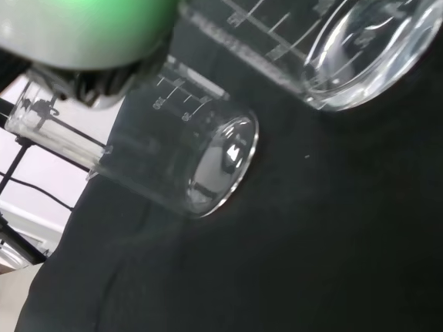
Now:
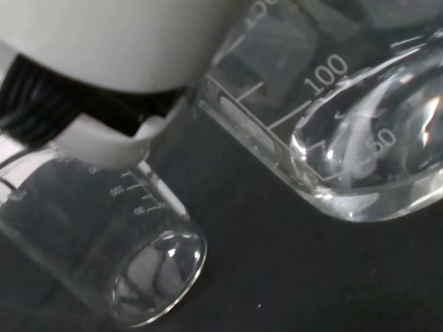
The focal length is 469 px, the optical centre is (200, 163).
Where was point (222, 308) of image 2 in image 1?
[277, 170]
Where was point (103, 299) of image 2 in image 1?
[182, 199]
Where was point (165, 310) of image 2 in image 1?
[231, 190]
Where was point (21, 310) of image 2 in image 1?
[126, 234]
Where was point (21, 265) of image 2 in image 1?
[121, 201]
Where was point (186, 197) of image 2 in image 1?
[237, 92]
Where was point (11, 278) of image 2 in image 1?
[115, 213]
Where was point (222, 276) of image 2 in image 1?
[274, 143]
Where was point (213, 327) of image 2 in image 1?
[271, 188]
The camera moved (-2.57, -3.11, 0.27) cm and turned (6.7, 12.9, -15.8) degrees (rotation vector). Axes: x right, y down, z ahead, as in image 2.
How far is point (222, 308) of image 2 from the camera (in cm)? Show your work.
Match in image 1: (277, 170)
Lens distortion: small
Without the rotation = (277, 170) rotated by (-6.7, -12.9, 15.8) degrees = (160, 231)
Shift in y = 231 - 308 = -77 px
Pixels from centre = 231 - 163 = 68 px
Depth = (focal length · move down - pixels from centre · move ahead) / shift = (469 · (-3.11) - 68 · 0.27) / (-77) = (-1458.59 - 18.36) / (-77) = -1476.95 / (-77) = 19.2 cm
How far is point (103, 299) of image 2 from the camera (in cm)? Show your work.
Match in image 1: (182, 199)
Lens distortion: small
Without the rotation = (182, 199) rotated by (-6.7, -12.9, 15.8) degrees = (56, 235)
Shift in y = 235 - 299 = -64 px
Pixels from centre = 235 - 163 = 72 px
Depth = (focal length · move down - pixels from centre · move ahead) / shift = (469 · (-3.11) - 72 · 0.27) / (-64) = (-1458.59 - 19.44) / (-64) = -1478.03 / (-64) = 23.1 cm
